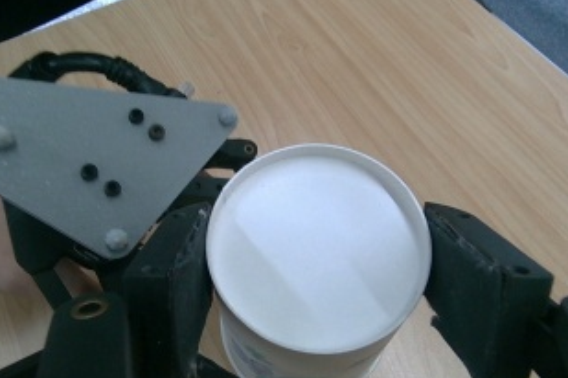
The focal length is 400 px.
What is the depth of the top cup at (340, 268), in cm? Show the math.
True size ≈ 4.8 cm
Opposite edges: (216, 292), (430, 252)
Size in pixels = sqrt((430 - 216)^2 + (292 - 252)^2) = 218 px
Distance = focal length * true size / size in pixels = 400 * 4.8 / 218 = 8.8 cm
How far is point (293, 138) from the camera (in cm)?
34.7
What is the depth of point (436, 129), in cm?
34.6
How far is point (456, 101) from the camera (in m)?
0.36
